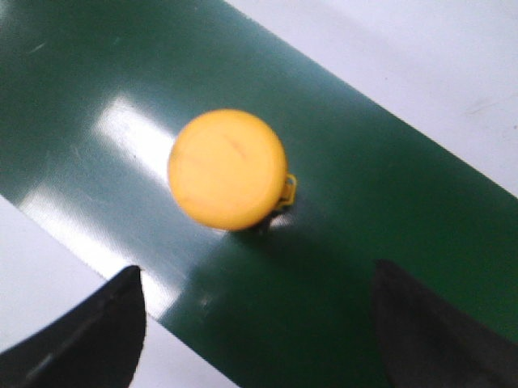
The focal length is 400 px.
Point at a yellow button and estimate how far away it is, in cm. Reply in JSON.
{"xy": [227, 159], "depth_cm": 11.3}
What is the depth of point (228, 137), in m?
0.114
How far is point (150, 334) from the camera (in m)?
0.259
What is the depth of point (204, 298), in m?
0.191
